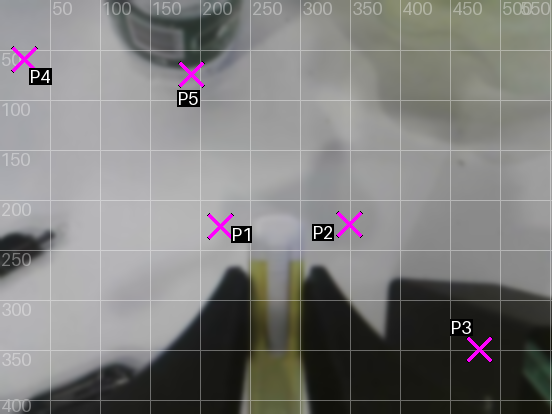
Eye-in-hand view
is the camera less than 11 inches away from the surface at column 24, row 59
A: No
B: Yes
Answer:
B: Yes
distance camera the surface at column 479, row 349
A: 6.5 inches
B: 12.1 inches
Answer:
A: 6.5 inches
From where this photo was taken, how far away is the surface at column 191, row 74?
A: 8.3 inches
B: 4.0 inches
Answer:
A: 8.3 inches
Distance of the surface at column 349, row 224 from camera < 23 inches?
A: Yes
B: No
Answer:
A: Yes
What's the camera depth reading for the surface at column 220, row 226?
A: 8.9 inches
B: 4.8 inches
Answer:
A: 8.9 inches
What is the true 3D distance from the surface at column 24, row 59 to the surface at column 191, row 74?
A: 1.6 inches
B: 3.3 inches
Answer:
B: 3.3 inches
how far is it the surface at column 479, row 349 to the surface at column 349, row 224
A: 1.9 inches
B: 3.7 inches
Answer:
B: 3.7 inches
